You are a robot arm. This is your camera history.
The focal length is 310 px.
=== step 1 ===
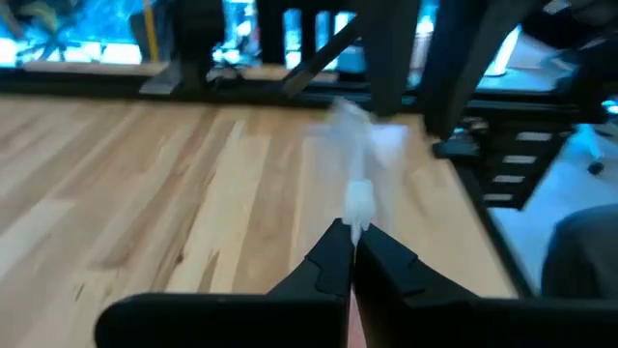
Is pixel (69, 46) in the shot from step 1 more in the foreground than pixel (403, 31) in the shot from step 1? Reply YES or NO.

NO

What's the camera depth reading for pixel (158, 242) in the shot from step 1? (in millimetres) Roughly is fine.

283

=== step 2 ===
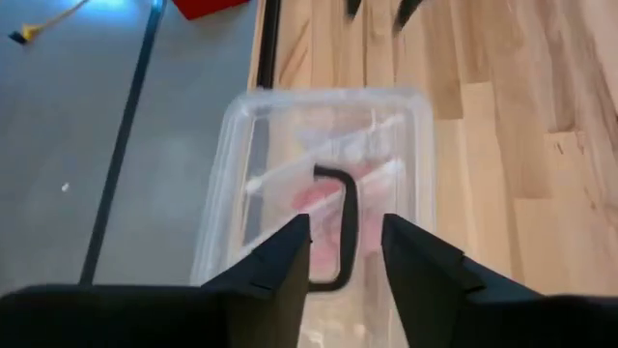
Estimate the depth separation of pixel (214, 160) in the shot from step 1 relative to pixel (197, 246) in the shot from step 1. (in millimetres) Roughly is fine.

101

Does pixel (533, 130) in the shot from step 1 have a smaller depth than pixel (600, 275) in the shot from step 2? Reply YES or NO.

NO

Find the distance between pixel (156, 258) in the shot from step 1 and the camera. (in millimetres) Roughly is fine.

270

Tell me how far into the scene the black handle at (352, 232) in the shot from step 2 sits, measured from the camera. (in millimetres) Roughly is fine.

247

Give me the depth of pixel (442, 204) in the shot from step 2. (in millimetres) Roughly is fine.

386

